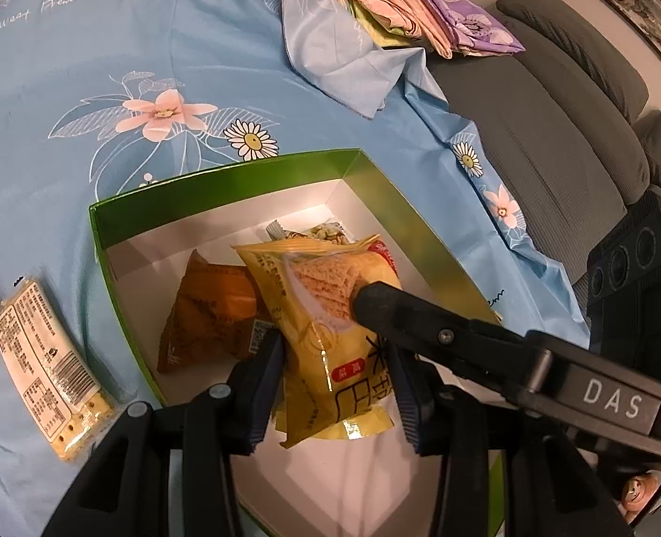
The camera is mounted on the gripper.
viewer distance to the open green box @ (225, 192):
16.3 centimeters
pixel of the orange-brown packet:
(211, 314)
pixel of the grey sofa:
(563, 112)
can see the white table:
NO
